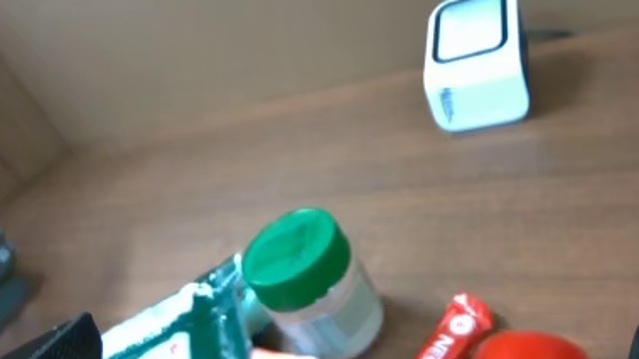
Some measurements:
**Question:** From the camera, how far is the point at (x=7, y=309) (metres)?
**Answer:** I'd say 0.637 metres.

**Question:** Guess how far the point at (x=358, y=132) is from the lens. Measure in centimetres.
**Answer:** Approximately 60.2 centimetres.

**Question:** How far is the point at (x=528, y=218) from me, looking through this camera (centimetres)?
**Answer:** It's roughly 38.1 centimetres from the lens.

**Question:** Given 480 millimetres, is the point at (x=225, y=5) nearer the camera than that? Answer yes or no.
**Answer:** No.

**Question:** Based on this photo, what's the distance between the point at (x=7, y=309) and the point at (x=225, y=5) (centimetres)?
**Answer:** 43.7 centimetres

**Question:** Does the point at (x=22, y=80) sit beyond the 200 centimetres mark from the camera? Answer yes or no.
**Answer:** No.

